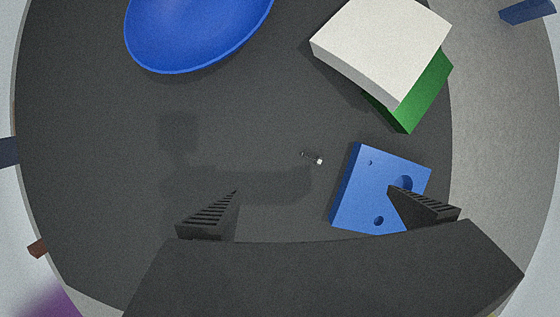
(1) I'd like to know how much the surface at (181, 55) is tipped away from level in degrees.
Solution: 39
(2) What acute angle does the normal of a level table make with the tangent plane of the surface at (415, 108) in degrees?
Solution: 90
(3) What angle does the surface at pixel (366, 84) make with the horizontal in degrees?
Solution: 90
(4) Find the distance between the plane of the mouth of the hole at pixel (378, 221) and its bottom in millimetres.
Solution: 10
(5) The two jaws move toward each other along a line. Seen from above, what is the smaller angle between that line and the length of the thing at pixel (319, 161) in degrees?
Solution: 23
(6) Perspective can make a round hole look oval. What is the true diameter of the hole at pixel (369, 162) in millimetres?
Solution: 6
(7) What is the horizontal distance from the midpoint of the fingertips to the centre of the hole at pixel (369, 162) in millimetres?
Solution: 75
